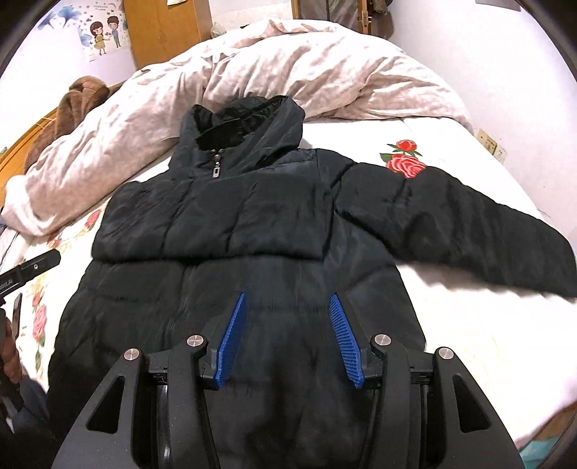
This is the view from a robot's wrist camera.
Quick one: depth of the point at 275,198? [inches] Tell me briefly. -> Measured from the camera, the point at 275,198 is 10.8 in away.
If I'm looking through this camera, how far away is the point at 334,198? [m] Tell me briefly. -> Along the camera's viewing axis, the point at 334,198 is 0.285 m out.
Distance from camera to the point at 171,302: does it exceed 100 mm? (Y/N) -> Y.
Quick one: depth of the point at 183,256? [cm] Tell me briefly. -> The camera is separated from the point at 183,256 by 25.3 cm.
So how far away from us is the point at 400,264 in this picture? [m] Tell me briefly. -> From where the picture was taken, the point at 400,264 is about 0.245 m away.
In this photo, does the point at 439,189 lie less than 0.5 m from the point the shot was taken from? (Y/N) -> Y.
